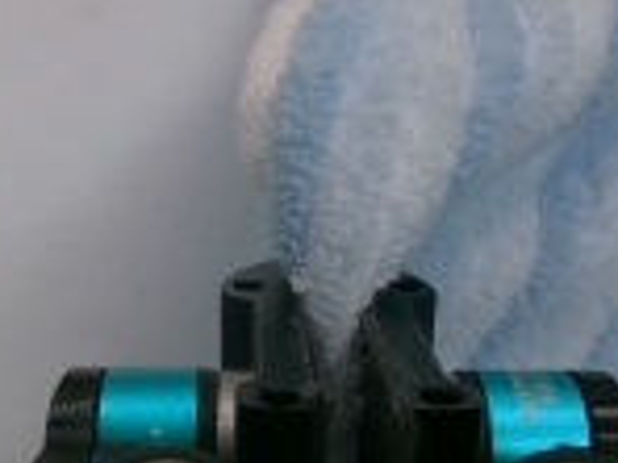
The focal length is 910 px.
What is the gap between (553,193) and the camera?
0.493 feet

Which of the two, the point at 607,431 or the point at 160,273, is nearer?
the point at 607,431

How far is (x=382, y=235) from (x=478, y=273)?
1.11 inches

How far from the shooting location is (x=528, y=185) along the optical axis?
150 mm

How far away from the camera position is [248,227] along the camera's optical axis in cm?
14.4

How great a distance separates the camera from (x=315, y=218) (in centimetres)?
11.1

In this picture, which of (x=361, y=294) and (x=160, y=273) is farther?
(x=160, y=273)

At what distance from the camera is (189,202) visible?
0.144 m

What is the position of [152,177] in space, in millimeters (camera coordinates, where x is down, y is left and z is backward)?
(-9, 25, -146)

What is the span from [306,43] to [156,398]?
0.242ft

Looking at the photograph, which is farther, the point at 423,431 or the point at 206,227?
the point at 206,227

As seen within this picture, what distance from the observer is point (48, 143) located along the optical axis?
0.477ft

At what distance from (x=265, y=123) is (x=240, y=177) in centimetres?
2.4

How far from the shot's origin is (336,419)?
93mm

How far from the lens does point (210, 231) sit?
14.2cm

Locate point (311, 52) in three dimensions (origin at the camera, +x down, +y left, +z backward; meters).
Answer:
(-0.027, 0.000, -0.139)

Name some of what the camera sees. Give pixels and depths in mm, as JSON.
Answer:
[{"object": "towel", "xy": [348, 173], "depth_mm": 118}]

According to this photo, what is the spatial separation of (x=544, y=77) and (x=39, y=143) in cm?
8.4
